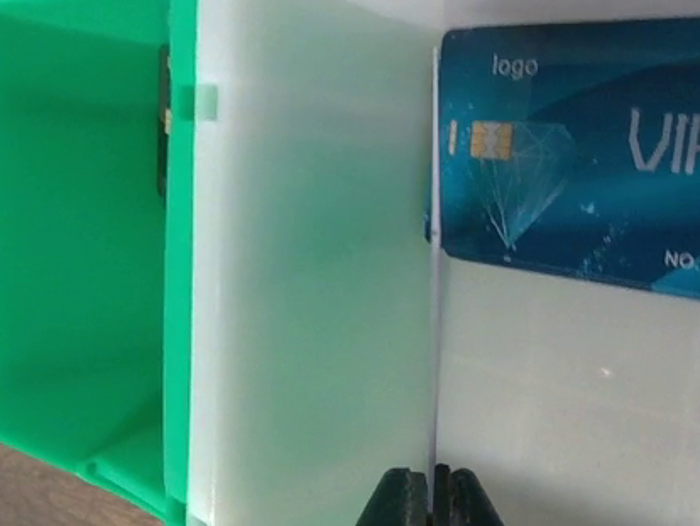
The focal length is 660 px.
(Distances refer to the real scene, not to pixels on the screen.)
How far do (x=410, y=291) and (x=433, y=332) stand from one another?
0.018 meters

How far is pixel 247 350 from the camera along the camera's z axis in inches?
5.39

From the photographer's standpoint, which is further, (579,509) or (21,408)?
(21,408)

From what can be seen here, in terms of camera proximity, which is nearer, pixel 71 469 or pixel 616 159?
pixel 616 159

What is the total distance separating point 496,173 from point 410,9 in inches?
1.67

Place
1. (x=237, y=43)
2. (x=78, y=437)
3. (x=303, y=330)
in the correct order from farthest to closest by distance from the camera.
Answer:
(x=78, y=437), (x=303, y=330), (x=237, y=43)

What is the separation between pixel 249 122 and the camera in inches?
5.10

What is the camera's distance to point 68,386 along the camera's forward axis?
0.789ft

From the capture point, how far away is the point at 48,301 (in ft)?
0.757

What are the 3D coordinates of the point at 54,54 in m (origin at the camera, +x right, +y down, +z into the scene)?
(-0.093, -0.066, 0.219)

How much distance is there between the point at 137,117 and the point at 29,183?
1.70 inches

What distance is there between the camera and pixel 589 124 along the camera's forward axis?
0.141 meters

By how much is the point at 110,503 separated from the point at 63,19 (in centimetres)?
24.6

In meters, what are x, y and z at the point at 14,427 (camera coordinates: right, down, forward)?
(-0.111, 0.055, 0.230)

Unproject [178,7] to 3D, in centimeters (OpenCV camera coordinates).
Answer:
(-3.4, -5.1, 13.5)

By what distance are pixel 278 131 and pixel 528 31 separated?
0.063 m

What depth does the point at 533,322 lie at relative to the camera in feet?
0.559

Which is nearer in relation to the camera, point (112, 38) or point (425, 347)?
point (425, 347)

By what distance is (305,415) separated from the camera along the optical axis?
15.2 cm

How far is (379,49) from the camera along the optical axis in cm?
15.2

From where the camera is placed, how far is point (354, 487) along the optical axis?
0.171 m

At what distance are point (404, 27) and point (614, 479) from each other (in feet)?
0.402

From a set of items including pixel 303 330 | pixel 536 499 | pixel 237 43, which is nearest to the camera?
pixel 237 43
